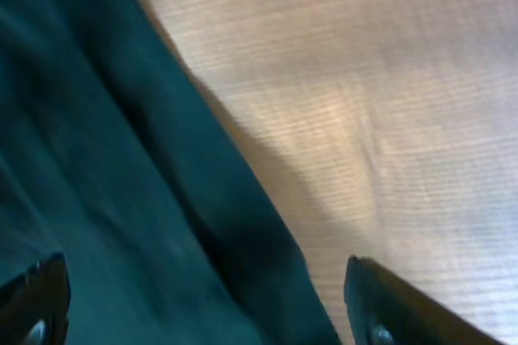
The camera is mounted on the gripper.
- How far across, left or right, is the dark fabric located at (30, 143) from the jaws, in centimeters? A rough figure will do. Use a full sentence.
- Centering the tool tip on the dark fabric located at (30, 143) calls for a sideways translation of 8 centimeters left.
